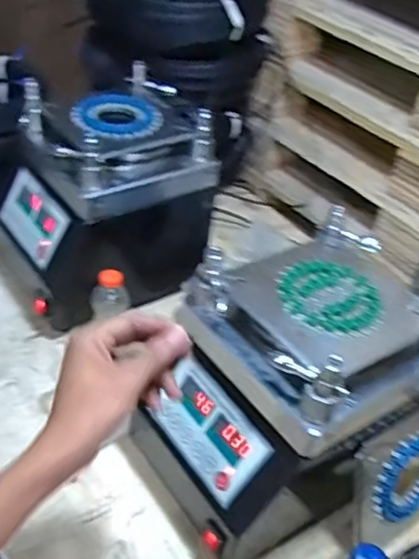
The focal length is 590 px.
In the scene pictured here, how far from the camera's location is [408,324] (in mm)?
591

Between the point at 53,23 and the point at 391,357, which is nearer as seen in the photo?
the point at 391,357

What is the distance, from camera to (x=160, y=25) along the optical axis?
1.123m

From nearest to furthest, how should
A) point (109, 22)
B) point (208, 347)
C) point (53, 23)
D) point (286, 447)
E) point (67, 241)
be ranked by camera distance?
point (286, 447) < point (208, 347) < point (67, 241) < point (109, 22) < point (53, 23)

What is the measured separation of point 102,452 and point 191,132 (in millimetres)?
464

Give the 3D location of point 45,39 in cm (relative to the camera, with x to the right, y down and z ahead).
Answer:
(-49.6, -70.2, 190.2)

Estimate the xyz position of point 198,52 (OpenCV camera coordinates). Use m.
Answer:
(-0.021, -0.392, 1.127)

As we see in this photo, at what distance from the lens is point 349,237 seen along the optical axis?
27.64 inches

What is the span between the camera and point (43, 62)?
6.354 feet

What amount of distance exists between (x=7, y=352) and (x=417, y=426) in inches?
23.21

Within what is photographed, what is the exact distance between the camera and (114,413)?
0.433 metres

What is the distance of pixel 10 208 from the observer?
93.3 cm

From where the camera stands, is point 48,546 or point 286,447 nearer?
point 286,447

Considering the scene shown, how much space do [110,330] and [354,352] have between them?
23.4 centimetres

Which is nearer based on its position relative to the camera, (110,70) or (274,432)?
(274,432)

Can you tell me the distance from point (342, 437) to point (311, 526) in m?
0.196

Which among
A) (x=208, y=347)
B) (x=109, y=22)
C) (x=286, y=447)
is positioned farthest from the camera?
(x=109, y=22)

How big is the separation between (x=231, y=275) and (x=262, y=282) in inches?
1.35

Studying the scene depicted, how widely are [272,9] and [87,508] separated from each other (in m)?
0.995

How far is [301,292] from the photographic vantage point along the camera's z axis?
606 mm

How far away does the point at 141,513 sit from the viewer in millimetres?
683

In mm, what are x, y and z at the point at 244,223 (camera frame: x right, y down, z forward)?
(56, -84, 987)

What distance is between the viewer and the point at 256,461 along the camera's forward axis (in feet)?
1.880
